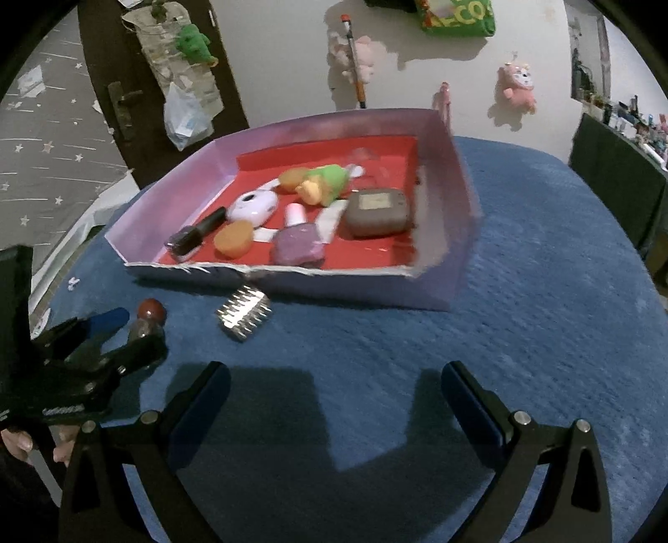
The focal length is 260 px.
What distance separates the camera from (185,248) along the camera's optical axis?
217mm

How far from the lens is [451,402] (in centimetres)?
9.5

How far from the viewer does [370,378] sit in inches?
5.02

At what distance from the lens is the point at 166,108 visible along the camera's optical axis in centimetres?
64.6

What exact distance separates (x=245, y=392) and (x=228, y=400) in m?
0.012

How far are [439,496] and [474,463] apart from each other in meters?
0.023

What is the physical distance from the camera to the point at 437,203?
208 mm

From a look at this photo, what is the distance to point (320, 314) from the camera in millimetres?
159

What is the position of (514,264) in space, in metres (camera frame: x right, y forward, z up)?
(0.132, 0.153, 0.018)

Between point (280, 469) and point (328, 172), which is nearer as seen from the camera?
point (280, 469)

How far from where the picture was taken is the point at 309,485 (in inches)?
3.77

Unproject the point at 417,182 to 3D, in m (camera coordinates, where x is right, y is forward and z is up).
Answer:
(0.083, 0.232, 0.108)

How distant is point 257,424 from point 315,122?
1.030 feet

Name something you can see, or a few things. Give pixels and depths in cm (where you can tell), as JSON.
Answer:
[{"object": "blue cloth", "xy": [543, 334], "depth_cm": 11.6}, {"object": "tray", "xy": [455, 201]}]

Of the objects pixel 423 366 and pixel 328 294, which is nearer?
pixel 423 366

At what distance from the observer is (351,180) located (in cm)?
25.7

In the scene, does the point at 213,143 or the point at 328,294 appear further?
the point at 213,143

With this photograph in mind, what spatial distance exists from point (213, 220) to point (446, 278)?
232 mm
